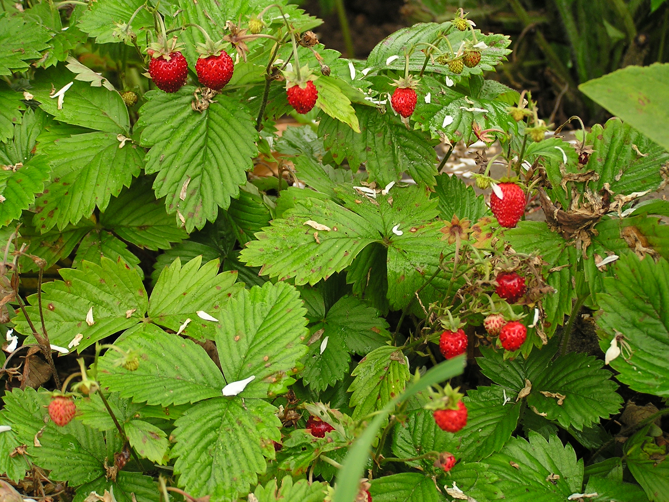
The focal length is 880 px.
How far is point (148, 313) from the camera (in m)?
0.27
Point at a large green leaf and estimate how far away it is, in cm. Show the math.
Location: (196, 152)
Opposite edges: (181, 88), (213, 219)
Apparent size = sqrt((213 - 181)**2 + (219 - 88)**2) = 135 px
True size ~ 4.2 cm
Distance = focal length * true size / apparent size = 880 * 4.2 / 135 = 27.4 cm
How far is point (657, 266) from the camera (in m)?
0.24
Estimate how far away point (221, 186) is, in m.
0.27
